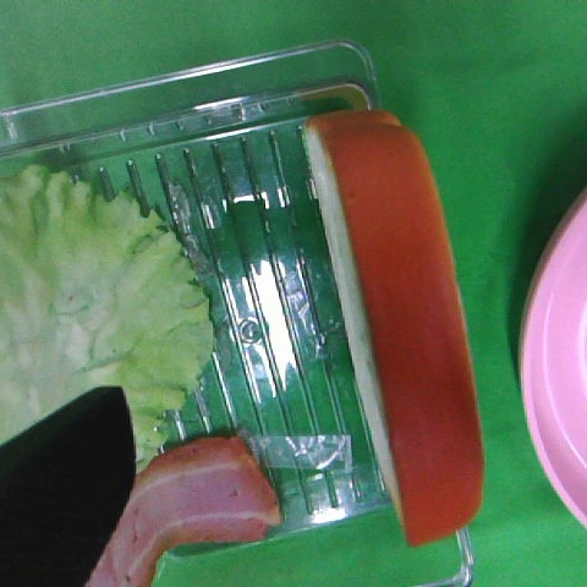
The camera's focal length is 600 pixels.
If the arm was aimed at the bacon @ (202, 492) but stopped at the bread slice @ (382, 213), on which side of its target did it miss, left or right?
=> Right
Using a heat-style depth colormap where near is light and far is dark, would the bacon @ (202, 492) or the bread slice @ (382, 213) be the darker patch? Answer the bread slice @ (382, 213) or the bacon @ (202, 492).
=> The bacon
To find the bread slice @ (382, 213) in a copy of this photo flipped top-to-bottom, should you look on the left or right?
=> Right
